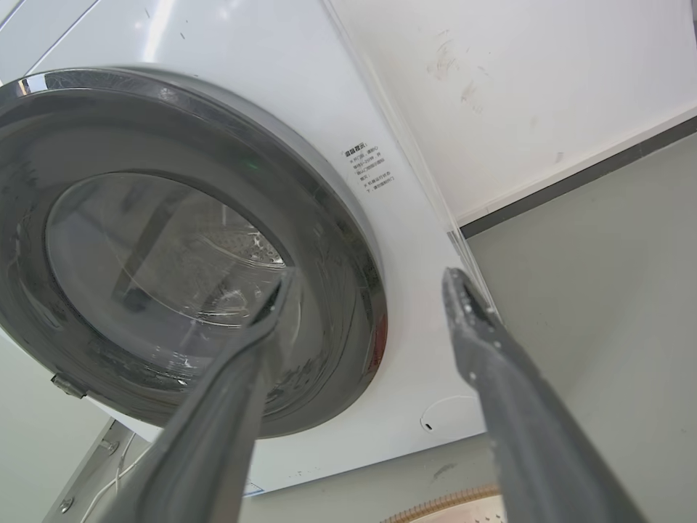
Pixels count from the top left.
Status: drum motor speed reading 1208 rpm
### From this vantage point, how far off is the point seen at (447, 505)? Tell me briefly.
Somewhere near 15.9 inches.

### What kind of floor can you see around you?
A plain grey floor

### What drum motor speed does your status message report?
The reported drum motor speed is 1208 rpm.

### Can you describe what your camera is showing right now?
Two grey gripper fingers reach toward a white front-loading washing machine with a dark round door, next to a white wall and a grey floor.

